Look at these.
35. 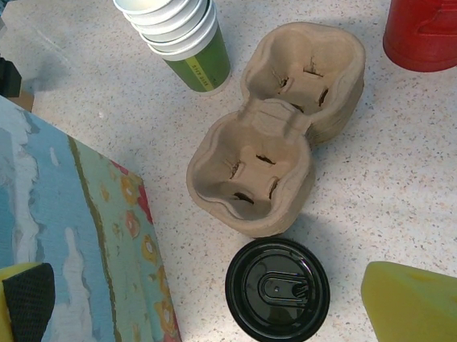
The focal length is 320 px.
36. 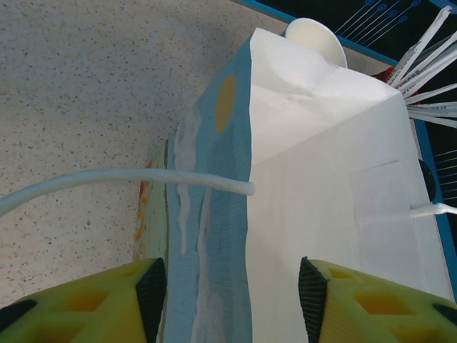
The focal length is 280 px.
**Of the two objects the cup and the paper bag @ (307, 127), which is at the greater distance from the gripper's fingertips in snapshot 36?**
cup

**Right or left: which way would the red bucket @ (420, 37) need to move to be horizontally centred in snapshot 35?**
left

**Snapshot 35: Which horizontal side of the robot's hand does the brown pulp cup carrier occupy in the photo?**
right

